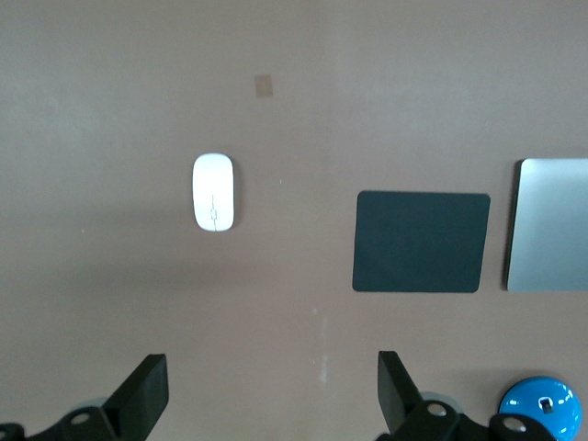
Ignore everything else; how wide is the mouse located at (213,167)?
=> My estimate is 5.7 centimeters.
What's the real length of the mouse located at (213,167), longest dimension?
=> I'd put the mouse located at (213,167) at 11.4 centimeters.
What distance separates the mouse located at (213,167) from the camera?
=> About 50.8 centimeters from the camera.
